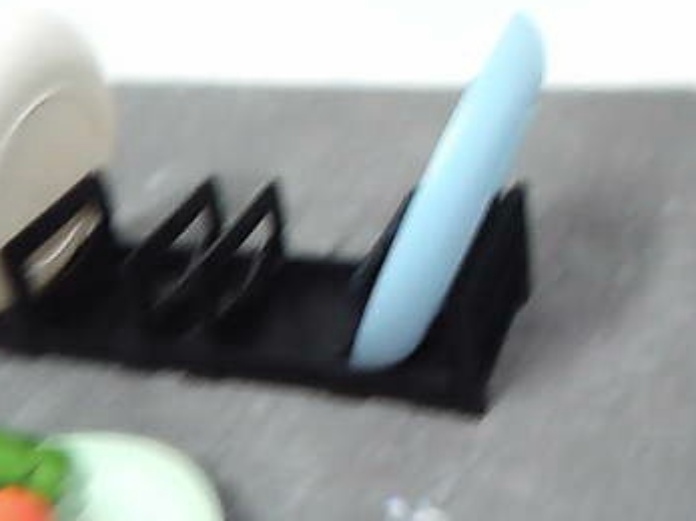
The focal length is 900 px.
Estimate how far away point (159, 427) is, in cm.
51.6
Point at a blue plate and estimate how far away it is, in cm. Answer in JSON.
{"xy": [448, 189], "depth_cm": 38.4}
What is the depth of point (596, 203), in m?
0.642
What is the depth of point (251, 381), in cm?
53.4
